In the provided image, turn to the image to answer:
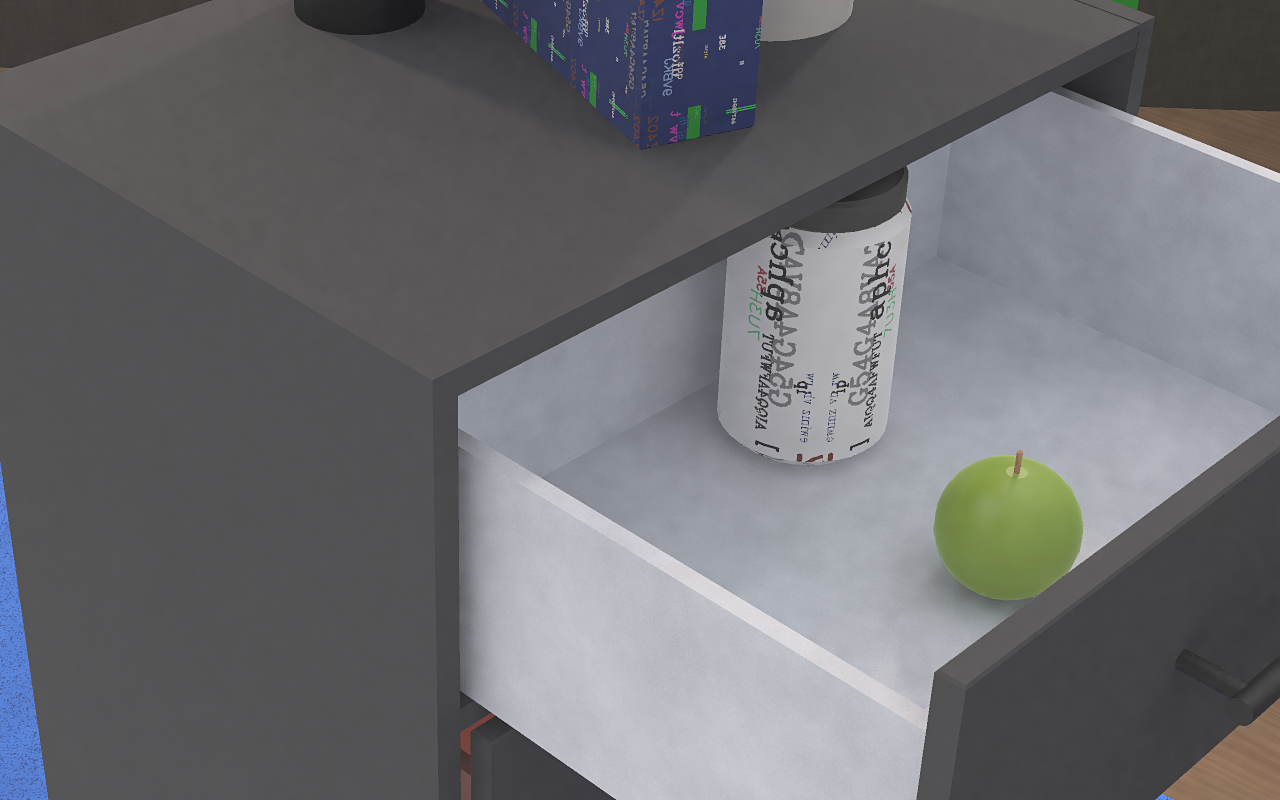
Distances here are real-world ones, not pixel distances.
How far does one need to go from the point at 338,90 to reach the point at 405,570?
23.7 cm

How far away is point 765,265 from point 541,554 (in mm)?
210

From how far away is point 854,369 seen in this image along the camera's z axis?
100.6 centimetres

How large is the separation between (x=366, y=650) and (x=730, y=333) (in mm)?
228

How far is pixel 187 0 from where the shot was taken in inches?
155.25

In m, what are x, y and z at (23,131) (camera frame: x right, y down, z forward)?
(-0.253, -0.110, 0.943)

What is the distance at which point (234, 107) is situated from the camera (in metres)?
0.969

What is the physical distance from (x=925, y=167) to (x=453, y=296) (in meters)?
0.381

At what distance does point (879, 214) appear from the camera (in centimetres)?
97.0

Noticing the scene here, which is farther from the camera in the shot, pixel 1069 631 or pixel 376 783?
pixel 376 783

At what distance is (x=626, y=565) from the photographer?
79.6 centimetres

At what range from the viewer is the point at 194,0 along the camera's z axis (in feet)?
12.938

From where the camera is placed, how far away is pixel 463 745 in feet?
3.630

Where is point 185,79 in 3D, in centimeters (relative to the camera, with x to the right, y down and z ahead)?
(-19.6, -13.8, 98.9)

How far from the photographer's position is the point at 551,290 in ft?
2.802

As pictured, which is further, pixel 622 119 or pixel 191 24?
pixel 191 24
